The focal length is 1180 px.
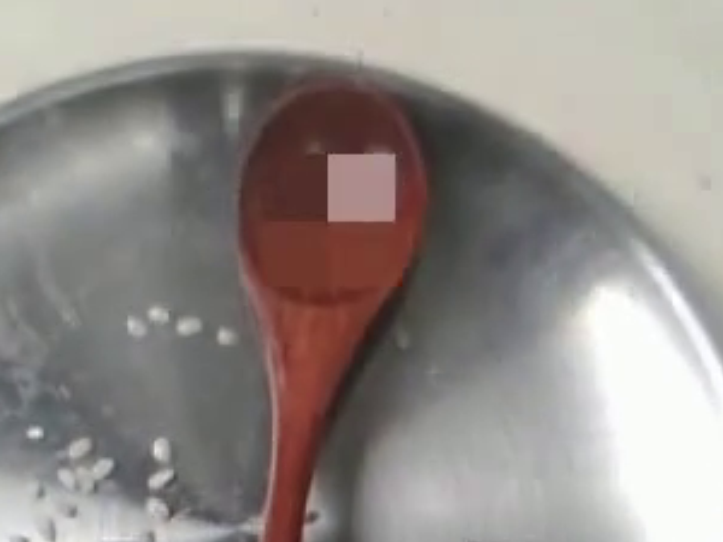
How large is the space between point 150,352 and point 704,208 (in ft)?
0.399

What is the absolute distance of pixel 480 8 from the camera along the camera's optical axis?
10.95 inches

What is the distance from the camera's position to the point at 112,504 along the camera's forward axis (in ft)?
0.747

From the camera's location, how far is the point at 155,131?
0.247 m

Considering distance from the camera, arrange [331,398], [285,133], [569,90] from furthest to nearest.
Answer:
[569,90] > [285,133] > [331,398]

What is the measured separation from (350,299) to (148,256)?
0.044 meters

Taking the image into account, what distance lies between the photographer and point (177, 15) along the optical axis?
27.5 cm

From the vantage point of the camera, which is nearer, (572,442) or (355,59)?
(572,442)

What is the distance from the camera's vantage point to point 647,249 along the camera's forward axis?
0.775 feet

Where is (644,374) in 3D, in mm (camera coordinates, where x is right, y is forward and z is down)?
(54, 230, 20)

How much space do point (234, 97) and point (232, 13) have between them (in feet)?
0.123

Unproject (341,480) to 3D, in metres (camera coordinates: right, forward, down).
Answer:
(-0.004, 0.229, 0.041)

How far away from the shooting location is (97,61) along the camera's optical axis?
0.886 ft

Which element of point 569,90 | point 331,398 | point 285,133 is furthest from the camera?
point 569,90

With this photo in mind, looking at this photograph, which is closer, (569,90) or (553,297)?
(553,297)

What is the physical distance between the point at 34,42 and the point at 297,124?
7.1 cm

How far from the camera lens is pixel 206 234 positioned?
24.4 centimetres

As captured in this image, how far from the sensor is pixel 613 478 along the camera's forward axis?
22.6 cm

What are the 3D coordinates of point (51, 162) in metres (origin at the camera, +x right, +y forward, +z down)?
(-0.064, 0.246, -0.022)

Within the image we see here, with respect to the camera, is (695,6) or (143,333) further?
(695,6)

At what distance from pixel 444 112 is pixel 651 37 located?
60 millimetres

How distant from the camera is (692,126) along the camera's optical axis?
10.49 inches

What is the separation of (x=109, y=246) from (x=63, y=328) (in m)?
0.019
